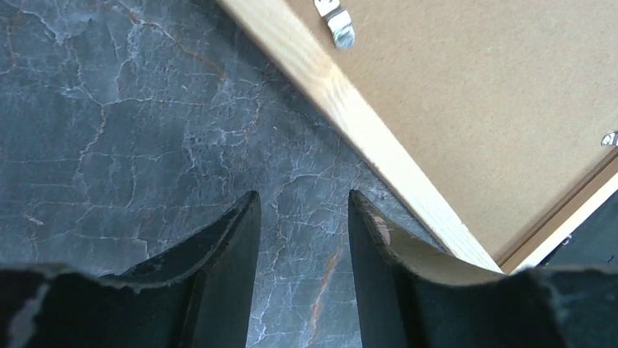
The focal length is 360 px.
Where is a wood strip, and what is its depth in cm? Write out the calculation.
Position in the image: (616, 171)
Endpoints: (576, 192), (594, 211)
Size in pixels = √((594 − 576)² + (211 − 192)²) = 26 px
Real size ≈ 1.7 cm
Depth = focal length × real size ÷ size in pixels = 360 × 1.7 ÷ 26 = 23.5 cm
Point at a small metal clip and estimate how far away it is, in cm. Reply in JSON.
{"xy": [327, 3], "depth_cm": 13.2}
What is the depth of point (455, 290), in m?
0.042
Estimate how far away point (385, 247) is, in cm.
8.7
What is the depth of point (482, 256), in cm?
20.0
